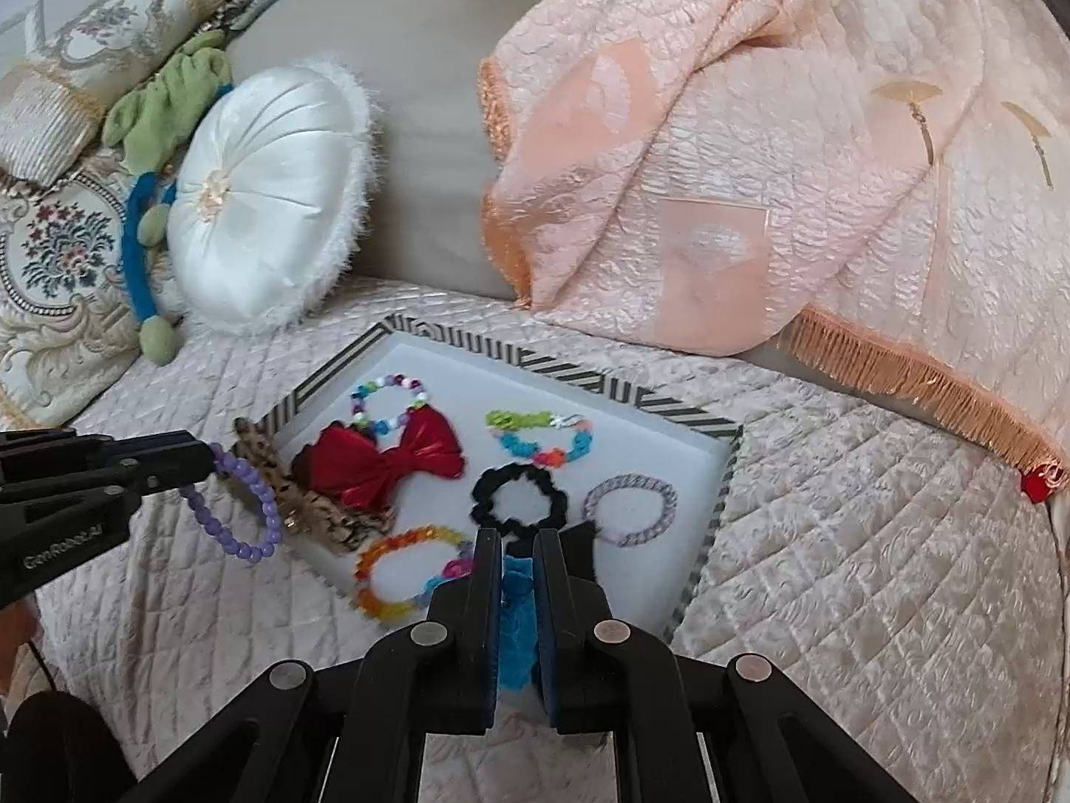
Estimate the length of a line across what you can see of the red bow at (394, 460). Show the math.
Physical size: about 11.0 cm
Edges: (309, 476), (459, 448)
Size in the image = sqrt((459 - 309)^2 + (476 - 448)^2) = 153 px
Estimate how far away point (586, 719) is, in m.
0.065
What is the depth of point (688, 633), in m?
0.229
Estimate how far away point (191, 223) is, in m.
0.469
